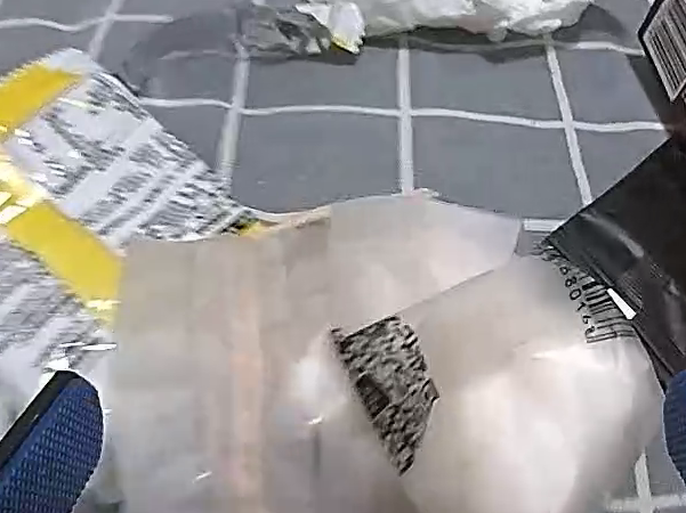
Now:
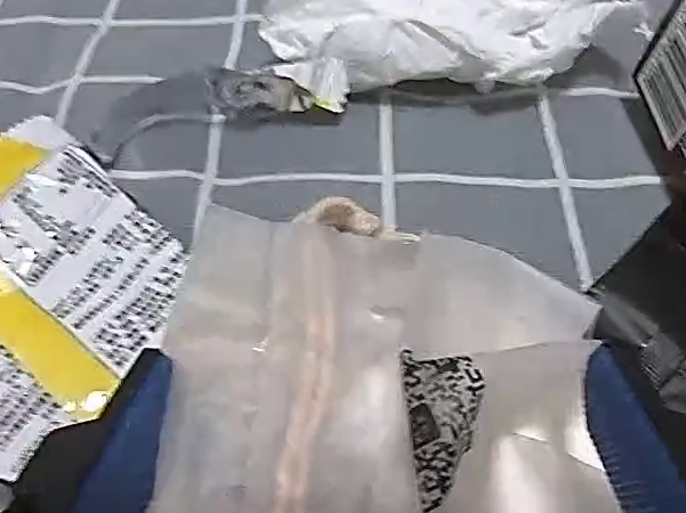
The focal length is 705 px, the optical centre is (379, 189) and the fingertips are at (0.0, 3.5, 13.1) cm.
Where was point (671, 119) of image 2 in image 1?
[674, 73]
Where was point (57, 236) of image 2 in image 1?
[86, 153]
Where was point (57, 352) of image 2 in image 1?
[82, 256]
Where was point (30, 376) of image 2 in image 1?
[55, 278]
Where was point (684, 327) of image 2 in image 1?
[672, 253]
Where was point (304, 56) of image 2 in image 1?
out of view
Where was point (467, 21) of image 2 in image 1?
out of view
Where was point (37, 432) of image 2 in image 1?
[58, 332]
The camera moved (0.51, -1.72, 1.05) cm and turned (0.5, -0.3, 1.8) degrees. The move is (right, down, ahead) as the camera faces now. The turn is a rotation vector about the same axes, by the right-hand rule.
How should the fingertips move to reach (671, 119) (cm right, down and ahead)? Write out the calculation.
Match in image 1: (674, 73)
Lens distortion: too large to triangulate
Estimated depth ≈ 19.0 cm
Right of the camera ≈ 8.4 cm
Down from the camera ≈ -2.0 cm
Offset = (right, down, depth) − fingertips = (8.4, -2.0, 19.0) − (0.0, 3.5, 13.1) = (8.4, -5.5, 5.9) cm
Between the fingers? no
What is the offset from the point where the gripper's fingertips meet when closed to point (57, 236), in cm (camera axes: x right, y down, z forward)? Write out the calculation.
Match in image 1: (86, 153)
Lens distortion: too large to triangulate
Estimated depth ≈ 15.9 cm
Right of the camera ≈ -7.9 cm
Down from the camera ≈ 1.2 cm
Offset = (right, down, depth) − fingertips = (-7.9, 1.2, 15.9) − (0.0, 3.5, 13.1) = (-7.9, -2.3, 2.8) cm
Between the fingers? no
